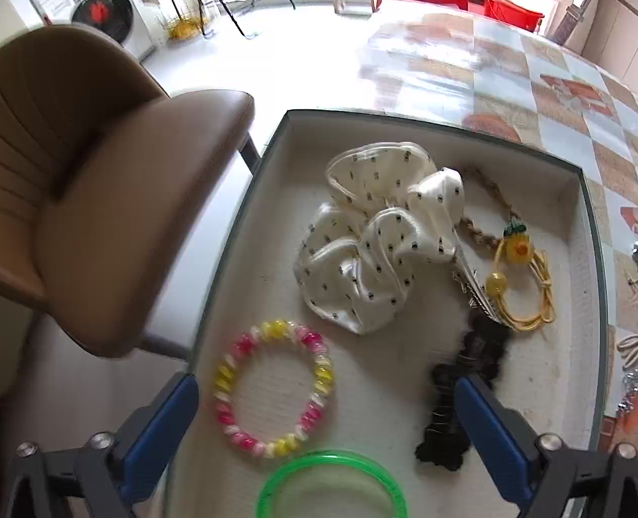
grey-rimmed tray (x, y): x=593, y=263
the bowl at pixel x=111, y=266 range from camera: no bowl in view
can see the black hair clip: yes
